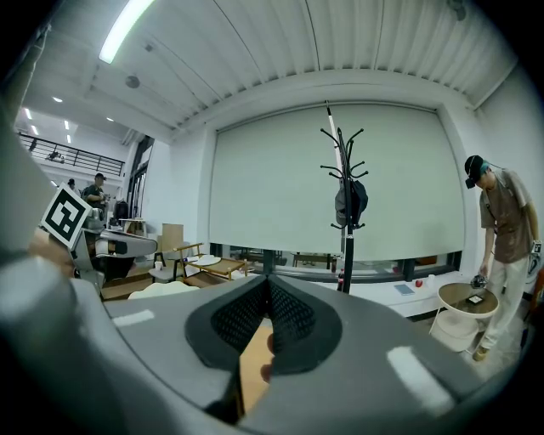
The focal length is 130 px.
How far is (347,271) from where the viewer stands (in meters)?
0.68

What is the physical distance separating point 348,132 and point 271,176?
3.291ft

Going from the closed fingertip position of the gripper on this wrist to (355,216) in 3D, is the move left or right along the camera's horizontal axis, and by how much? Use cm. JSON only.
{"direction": "right", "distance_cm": 53.0}

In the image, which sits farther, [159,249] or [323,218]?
[159,249]

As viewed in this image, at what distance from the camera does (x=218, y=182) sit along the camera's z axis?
1753 millimetres

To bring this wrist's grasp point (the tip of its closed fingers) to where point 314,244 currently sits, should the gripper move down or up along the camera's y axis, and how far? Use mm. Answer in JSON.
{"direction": "down", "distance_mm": 298}

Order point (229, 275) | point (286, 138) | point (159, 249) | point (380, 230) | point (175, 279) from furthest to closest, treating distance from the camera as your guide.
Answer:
point (159, 249), point (286, 138), point (175, 279), point (380, 230), point (229, 275)

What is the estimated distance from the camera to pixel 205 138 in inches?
66.27

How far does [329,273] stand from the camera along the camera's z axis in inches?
52.61

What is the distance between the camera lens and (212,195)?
178.2 cm

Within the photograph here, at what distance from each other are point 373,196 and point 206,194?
79.90 inches

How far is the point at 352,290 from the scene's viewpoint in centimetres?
100.3

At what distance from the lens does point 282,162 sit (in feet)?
4.66

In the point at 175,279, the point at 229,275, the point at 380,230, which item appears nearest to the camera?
the point at 229,275

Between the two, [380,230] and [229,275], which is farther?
[380,230]

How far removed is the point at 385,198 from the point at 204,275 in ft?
6.75

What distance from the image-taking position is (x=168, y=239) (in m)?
1.79

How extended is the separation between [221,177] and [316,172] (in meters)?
1.27

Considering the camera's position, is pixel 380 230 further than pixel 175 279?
No

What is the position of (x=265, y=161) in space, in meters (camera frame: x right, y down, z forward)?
(-0.035, -0.579, 1.500)

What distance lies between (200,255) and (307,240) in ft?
3.82

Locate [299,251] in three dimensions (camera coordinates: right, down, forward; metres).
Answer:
(0.325, 0.433, 1.288)

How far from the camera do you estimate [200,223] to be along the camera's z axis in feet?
5.34

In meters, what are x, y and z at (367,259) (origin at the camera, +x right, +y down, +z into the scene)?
(0.967, 0.488, 1.026)

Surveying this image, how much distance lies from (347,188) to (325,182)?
0.54m

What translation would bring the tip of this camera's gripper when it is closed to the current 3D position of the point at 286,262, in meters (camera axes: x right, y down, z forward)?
(0.225, 0.602, 1.421)

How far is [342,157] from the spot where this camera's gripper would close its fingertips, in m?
0.91
